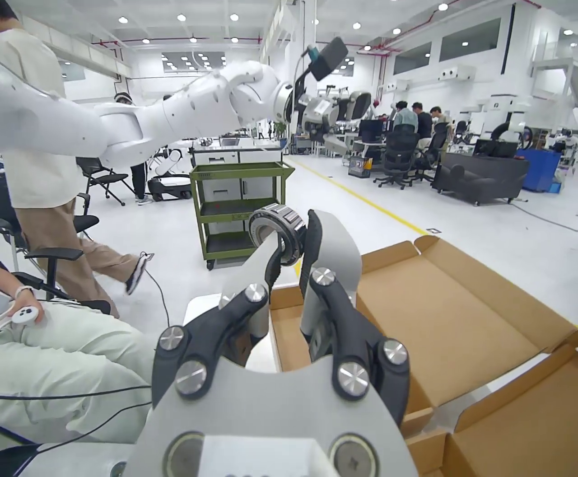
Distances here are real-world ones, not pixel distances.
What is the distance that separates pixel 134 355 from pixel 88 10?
7.28m

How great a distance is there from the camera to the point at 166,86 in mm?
5956

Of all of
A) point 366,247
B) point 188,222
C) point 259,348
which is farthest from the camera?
point 188,222

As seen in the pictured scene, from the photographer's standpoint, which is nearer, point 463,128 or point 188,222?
point 188,222

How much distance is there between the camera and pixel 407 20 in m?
4.92

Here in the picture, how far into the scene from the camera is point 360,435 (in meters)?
0.05

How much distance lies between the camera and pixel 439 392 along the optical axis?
0.30 m

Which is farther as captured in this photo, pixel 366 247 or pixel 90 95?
pixel 90 95

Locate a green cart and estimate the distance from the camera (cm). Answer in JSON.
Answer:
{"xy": [239, 203], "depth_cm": 176.2}

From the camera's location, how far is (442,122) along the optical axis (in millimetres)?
3130

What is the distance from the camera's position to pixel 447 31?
4.75 m

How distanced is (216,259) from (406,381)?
1.88 m

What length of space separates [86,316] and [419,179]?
4.46m

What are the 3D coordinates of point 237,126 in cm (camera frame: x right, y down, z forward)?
(-10.3, -22.6, 47.6)

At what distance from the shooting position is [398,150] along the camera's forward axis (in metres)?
3.17

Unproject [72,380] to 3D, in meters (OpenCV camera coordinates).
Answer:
(-0.507, 0.366, 0.469)

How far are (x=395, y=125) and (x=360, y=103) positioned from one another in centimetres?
335.6

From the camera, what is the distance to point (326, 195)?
314.2 cm

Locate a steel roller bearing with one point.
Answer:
[271,225]
